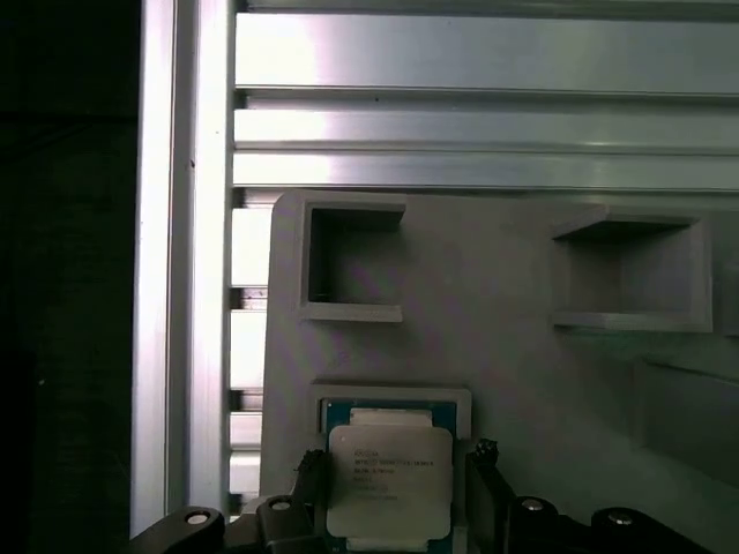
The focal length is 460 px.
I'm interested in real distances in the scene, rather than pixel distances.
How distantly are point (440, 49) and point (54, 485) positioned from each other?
1185 millimetres

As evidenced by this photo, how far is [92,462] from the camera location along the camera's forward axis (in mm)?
976

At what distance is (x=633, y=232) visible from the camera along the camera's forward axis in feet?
0.502

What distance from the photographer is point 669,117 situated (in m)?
0.187

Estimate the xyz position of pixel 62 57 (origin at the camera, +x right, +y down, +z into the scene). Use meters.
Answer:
(-0.677, -0.502, 1.003)

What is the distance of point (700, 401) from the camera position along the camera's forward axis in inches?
5.67

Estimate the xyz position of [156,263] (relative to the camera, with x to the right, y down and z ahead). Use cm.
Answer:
(-8.3, -0.8, 17.8)

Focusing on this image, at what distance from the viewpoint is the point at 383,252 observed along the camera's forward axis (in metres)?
0.176

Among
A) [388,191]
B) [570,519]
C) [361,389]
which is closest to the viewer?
[570,519]

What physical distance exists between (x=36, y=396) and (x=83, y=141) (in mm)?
568

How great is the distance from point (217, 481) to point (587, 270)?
0.165 metres

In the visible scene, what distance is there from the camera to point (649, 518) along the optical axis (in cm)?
10.1

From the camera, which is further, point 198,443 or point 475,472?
point 198,443

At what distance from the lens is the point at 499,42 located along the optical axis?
0.185 meters

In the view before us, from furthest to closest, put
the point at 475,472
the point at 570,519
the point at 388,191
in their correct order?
the point at 388,191 → the point at 475,472 → the point at 570,519

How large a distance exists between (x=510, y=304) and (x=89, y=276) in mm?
1055

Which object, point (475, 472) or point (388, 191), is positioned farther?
point (388, 191)

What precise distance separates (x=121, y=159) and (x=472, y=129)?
3.368ft

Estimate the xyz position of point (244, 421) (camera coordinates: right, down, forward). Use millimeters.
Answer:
(-48, 54, 178)

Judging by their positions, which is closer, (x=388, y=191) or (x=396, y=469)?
(x=396, y=469)

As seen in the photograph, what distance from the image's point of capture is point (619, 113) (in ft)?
0.611

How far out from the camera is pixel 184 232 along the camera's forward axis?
181 mm
